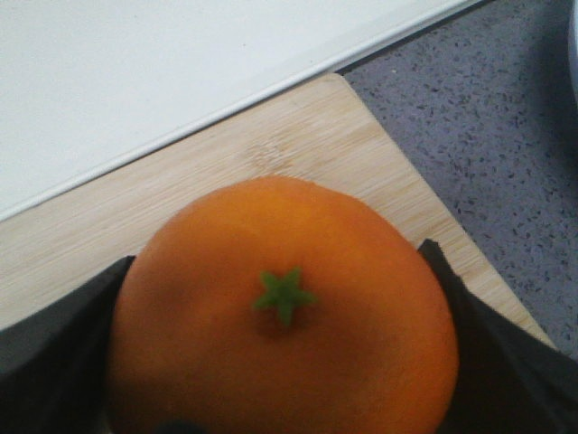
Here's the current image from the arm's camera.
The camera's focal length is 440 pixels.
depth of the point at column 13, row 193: 15.9 centimeters
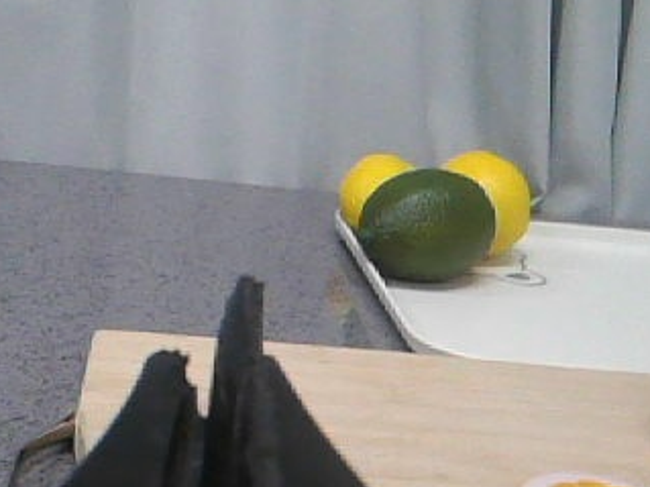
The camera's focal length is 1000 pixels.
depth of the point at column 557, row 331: 54.4 centimeters
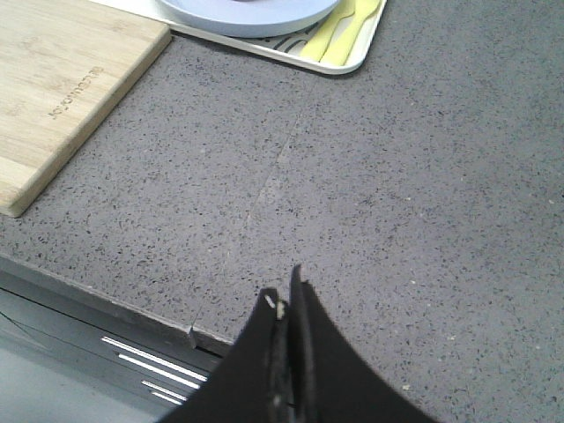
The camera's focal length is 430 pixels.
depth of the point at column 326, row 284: 30.9 centimeters
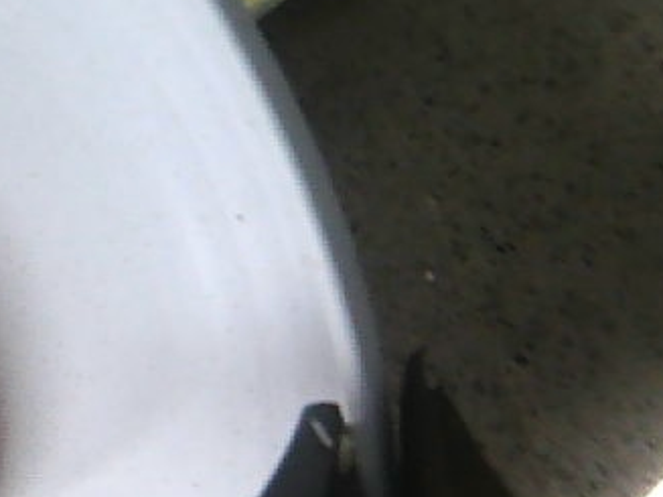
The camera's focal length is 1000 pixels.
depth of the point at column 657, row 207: 20.4 centimeters
